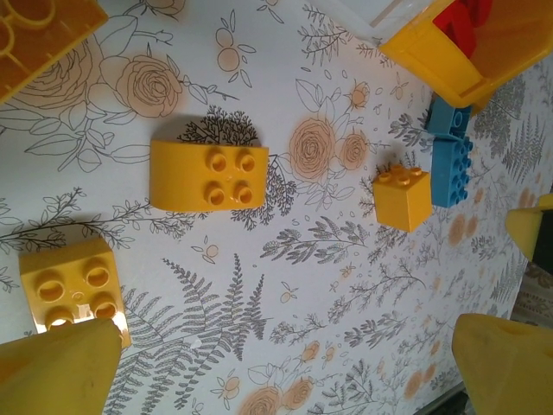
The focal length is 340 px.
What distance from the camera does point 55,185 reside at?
0.449 feet

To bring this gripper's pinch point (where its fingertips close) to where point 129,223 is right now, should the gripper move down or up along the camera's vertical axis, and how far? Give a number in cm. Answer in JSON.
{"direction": "up", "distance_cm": 2.7}

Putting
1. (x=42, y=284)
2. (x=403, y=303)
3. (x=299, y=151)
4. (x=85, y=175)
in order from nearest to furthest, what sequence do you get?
(x=42, y=284), (x=85, y=175), (x=299, y=151), (x=403, y=303)

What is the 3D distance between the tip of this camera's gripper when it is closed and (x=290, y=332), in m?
0.167

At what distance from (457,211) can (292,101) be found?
10.72 inches

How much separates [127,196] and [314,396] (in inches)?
9.39

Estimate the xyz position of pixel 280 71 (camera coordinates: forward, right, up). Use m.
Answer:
(0.190, 0.001, 0.078)

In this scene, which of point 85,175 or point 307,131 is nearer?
point 85,175

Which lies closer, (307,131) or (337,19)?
(337,19)

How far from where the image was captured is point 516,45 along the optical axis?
237mm

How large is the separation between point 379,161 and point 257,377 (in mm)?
187

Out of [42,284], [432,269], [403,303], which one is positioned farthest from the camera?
[432,269]

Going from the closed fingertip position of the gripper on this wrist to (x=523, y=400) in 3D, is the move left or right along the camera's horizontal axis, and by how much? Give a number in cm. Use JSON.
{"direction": "right", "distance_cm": 4.8}

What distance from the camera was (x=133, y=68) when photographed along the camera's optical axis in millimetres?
144

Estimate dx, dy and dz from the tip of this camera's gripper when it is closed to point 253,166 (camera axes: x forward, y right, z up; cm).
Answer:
(7.4, -1.5, 5.5)

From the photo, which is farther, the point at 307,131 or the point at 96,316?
the point at 307,131

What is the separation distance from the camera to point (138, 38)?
0.468 ft

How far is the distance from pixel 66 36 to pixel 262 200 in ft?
0.358

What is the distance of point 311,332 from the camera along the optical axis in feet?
0.870

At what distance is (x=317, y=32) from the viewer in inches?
7.87

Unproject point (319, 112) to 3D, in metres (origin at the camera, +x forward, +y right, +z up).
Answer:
(0.216, 0.026, 0.061)

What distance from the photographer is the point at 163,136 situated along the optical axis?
0.159 meters

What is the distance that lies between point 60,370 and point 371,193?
23.9 centimetres

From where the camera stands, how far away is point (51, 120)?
5.15 inches

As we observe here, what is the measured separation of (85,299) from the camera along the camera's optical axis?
13.6 cm

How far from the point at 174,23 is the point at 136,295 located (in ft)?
0.429

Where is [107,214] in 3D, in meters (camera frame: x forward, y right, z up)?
(0.152, -0.078, -0.003)
